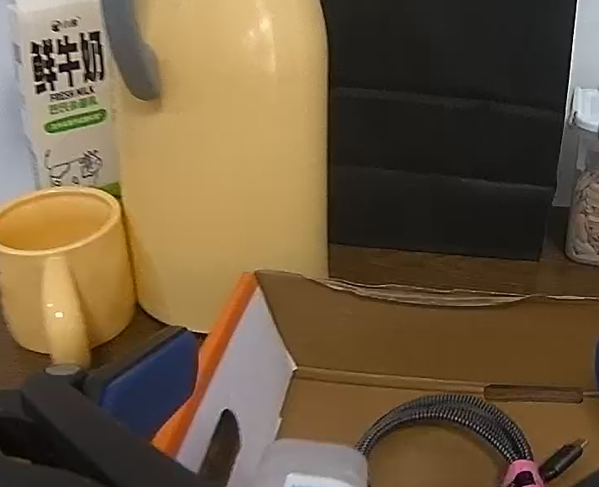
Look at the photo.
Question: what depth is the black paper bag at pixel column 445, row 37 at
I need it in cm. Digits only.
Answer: 42.8

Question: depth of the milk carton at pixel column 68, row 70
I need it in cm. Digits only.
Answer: 44.0

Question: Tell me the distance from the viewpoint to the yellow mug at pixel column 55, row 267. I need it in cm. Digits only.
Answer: 34.0

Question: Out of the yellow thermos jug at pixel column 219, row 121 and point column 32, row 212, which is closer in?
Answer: yellow thermos jug at pixel column 219, row 121

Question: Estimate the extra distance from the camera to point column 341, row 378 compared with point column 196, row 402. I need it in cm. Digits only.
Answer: 10.5

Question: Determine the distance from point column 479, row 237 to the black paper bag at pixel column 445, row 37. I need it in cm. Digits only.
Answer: 16.2

